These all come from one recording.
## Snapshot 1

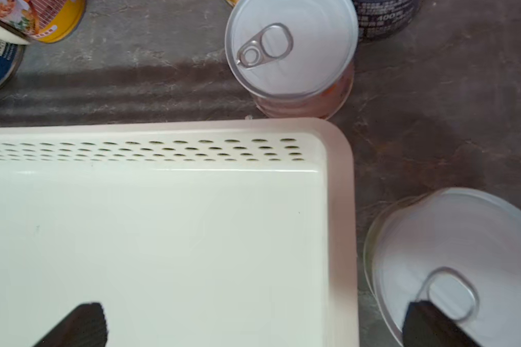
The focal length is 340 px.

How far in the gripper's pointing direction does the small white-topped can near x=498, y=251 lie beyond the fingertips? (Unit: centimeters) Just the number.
4.9
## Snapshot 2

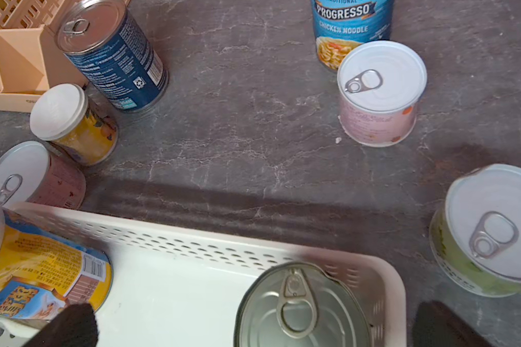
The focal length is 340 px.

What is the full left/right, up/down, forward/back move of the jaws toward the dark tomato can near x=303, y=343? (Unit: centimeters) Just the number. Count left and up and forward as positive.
[-2.8, -9.1, 5.5]
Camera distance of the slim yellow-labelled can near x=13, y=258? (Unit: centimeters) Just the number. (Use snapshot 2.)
24.0
